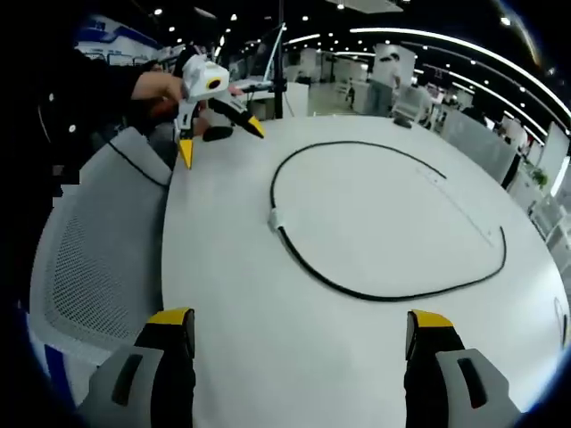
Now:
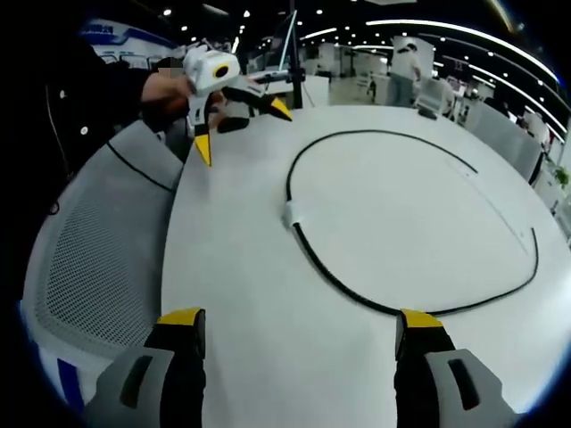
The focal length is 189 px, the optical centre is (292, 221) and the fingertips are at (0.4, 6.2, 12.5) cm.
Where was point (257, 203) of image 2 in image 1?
[244, 209]
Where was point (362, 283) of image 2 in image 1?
[342, 276]
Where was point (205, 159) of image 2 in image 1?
[187, 164]
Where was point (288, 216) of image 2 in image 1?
[273, 221]
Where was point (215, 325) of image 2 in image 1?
[205, 322]
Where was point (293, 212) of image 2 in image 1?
[277, 217]
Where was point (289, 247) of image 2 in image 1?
[275, 249]
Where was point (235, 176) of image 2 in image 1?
[220, 182]
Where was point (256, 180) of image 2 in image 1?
[241, 187]
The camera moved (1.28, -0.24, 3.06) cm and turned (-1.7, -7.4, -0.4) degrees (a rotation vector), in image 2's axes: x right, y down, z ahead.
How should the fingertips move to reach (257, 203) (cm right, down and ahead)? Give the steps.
Match in image 1: (244, 209)
Lens distortion: small
Without the rotation = (244, 209) rotated by (1.7, 7.4, 0.4) degrees = (269, 203)
Parallax in x = 269 - 257 = 12 px
Pixels from centre = 269 - 292 = -23 px
Depth = (focal length * move right - pixels from centre * move ahead) / parallax = (189 * 1.28 - (-23) * 3.06) / 12 = (241.92 - (-70.38)) / 12 = 312.3 / 12 = 26.0 cm
Right of the camera = (x - centre x) * depth / focal length = (257 - 292) * 26.0 / 189 = -4.8 cm
Down from the camera = (y - centre y) * depth / focal length = (203 - 221) * 26.0 / 189 = -2.5 cm
From the fingertips = (right, down, depth) - fingertips = (-4.8, -2.5, 26.0) - (0.4, 6.2, 12.5) = (-5.2, -8.7, 13.5) cm
Between the fingers? no
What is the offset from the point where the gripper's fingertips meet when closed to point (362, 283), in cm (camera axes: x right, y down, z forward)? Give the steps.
Match in image 1: (342, 276)
Lens distortion: too large to triangulate
Depth: about 17.0 cm
Right of the camera: about 6.9 cm
Down from the camera: about 6.1 cm
From the fingertips = (right, down, depth) - fingertips = (6.9, 6.1, 17.0) - (0.4, 6.2, 12.5) = (6.5, -0.1, 4.5) cm
Between the fingers? no
